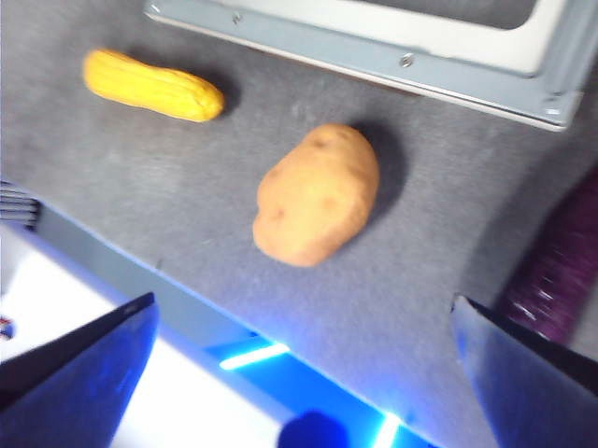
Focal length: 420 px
(1) Tell me how wide the yellow corn cob is. Use cm. A rough figure will do. Return JSON.
Solution: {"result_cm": 3}
(2) Which one's further back, the yellow corn cob or the purple oblong sweet potato? Return JSON.
Solution: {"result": "yellow corn cob"}
(3) Between the yellow corn cob at (154, 86) and the purple oblong sweet potato at (561, 271), what's the distance in cm? A rough figure will do. Return JSON.
Solution: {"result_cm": 29}
